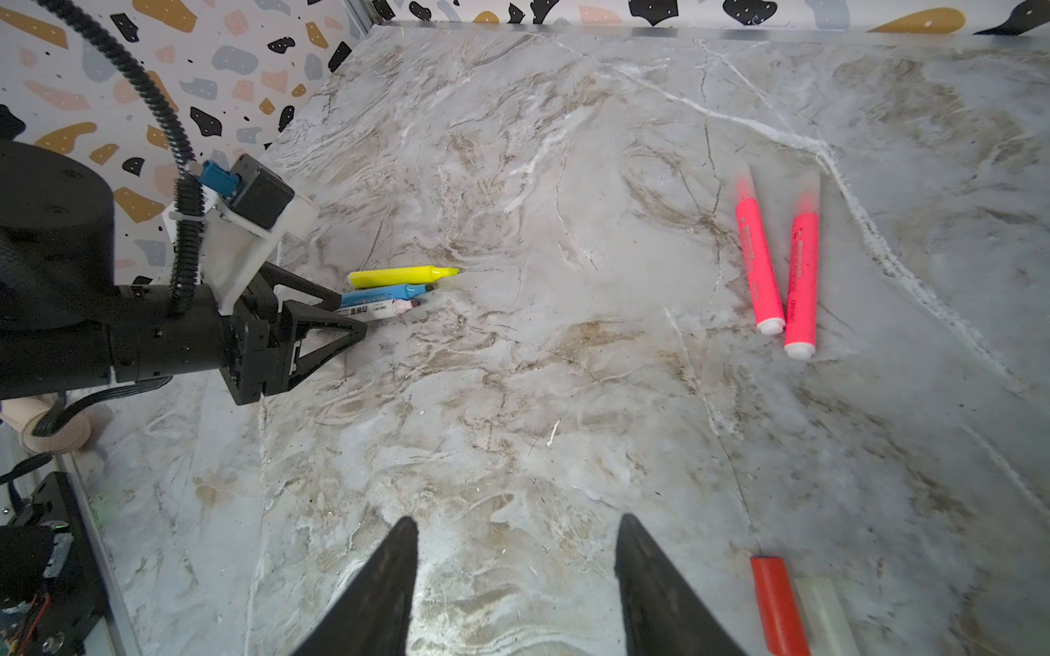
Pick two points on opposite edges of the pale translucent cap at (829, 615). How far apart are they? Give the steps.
True span ≈ 1.9 cm
Opposite edges: (804, 623), (844, 612)
Span in pixels = √((844 − 804)² + (623 − 612)²) = 41 px
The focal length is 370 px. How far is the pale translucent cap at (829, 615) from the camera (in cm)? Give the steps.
Depth = focal length × true span ÷ span in pixels = 370 × 1.9 ÷ 41 = 17.1 cm
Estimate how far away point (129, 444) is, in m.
0.397
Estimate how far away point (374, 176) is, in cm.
45.4
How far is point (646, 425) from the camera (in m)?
0.242
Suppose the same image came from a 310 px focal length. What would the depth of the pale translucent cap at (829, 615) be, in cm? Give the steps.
Depth = focal length × true span ÷ span in pixels = 310 × 1.9 ÷ 41 = 14.4 cm
